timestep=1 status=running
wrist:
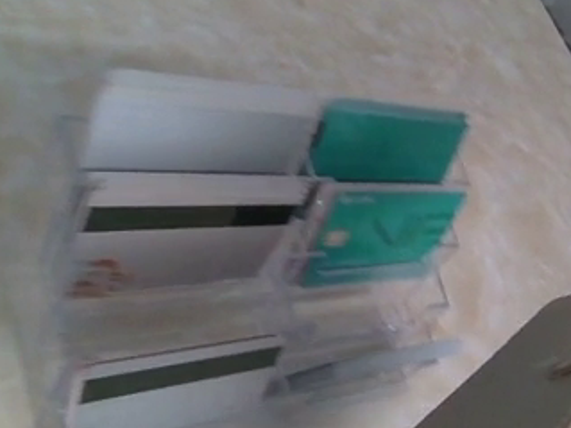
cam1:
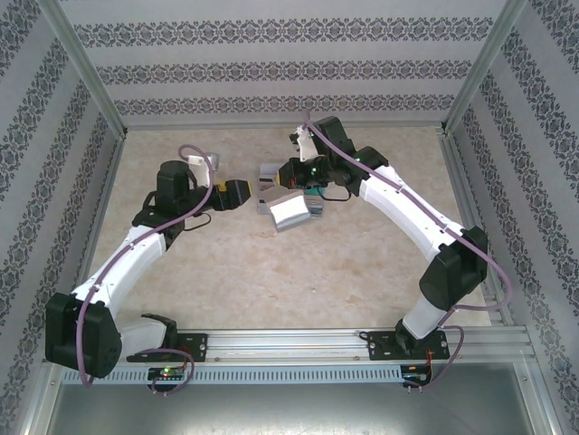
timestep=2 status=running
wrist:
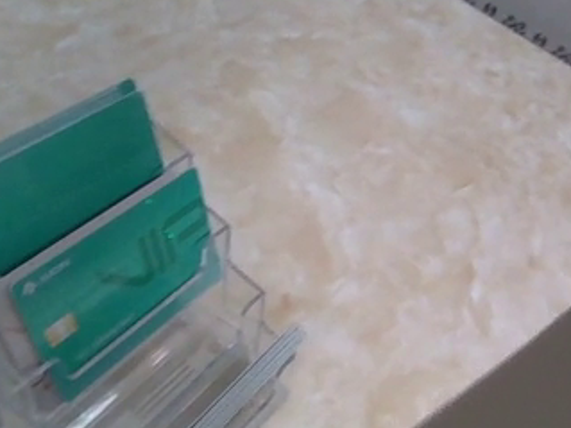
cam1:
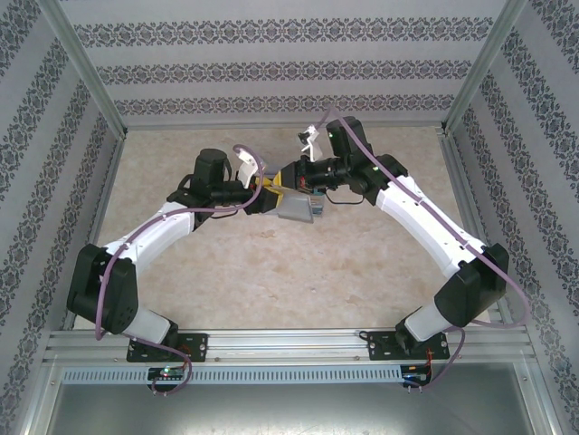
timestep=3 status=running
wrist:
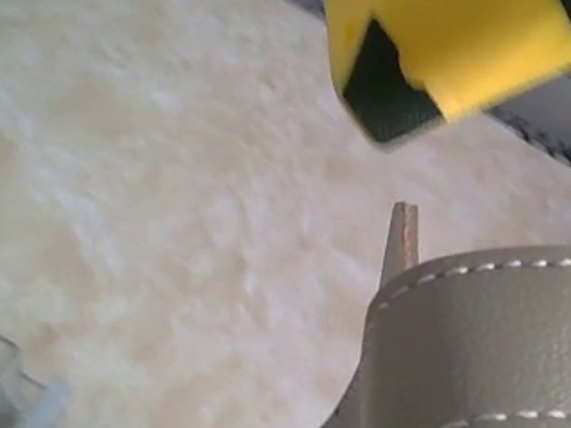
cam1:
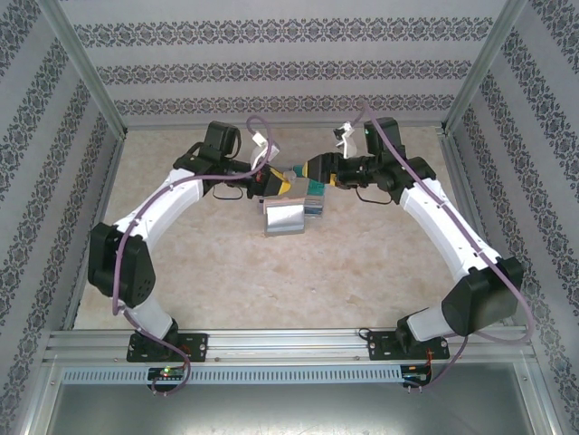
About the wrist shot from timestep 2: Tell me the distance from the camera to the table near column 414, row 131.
Approx. 19.2 in

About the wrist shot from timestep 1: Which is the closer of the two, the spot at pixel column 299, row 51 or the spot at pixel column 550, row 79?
The spot at pixel column 299, row 51

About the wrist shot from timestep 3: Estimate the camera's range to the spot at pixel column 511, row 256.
Approx. 2.6 in

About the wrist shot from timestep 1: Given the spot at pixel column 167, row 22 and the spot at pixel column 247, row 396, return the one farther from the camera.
The spot at pixel column 167, row 22

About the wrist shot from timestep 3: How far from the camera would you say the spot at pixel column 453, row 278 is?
Approx. 2.7 in

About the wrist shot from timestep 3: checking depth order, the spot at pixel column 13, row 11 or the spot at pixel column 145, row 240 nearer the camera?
The spot at pixel column 145, row 240

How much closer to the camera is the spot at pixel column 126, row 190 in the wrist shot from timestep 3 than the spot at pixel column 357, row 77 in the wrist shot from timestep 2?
3.1 in

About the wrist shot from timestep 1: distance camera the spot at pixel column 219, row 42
Approx. 18.1 in

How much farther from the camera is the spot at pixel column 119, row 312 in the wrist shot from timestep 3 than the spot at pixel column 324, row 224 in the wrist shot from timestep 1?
2.7 in

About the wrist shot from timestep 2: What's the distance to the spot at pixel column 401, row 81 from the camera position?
Approx. 20.6 in

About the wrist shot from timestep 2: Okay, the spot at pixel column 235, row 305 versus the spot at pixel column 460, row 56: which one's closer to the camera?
The spot at pixel column 235, row 305

